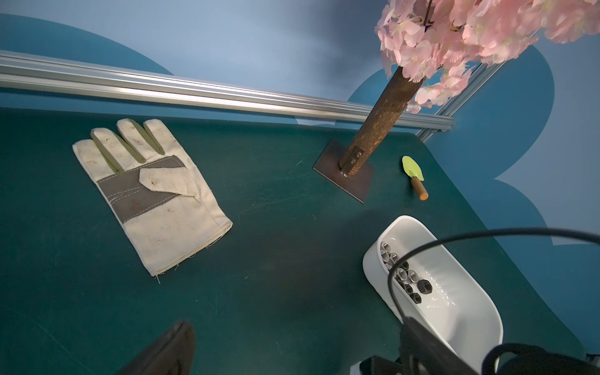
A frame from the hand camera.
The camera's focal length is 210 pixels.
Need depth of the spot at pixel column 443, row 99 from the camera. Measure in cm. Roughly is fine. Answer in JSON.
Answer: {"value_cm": 32}
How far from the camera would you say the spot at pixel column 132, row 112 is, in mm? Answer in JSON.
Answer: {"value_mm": 376}
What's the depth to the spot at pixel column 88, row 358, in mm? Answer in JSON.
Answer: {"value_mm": 216}
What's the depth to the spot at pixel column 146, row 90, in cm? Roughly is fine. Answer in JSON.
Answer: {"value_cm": 33}
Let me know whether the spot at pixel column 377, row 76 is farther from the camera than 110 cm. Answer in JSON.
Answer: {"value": false}
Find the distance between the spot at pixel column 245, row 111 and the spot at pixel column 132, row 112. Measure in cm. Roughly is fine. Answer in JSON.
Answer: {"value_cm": 20}
